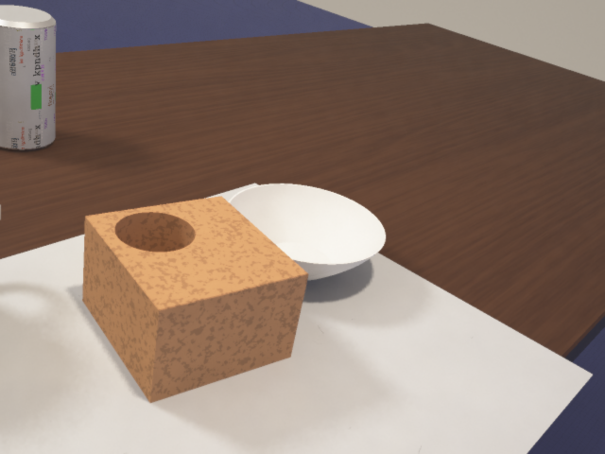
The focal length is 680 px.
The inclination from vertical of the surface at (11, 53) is 0 deg.
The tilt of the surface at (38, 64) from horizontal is 90 deg.
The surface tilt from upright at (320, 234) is 48 deg.
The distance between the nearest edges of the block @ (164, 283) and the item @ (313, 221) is 1.0 centimetres.
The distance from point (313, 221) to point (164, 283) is 22.5 centimetres.
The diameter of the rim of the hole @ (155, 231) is 5.0 centimetres.
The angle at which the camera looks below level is 28 deg.
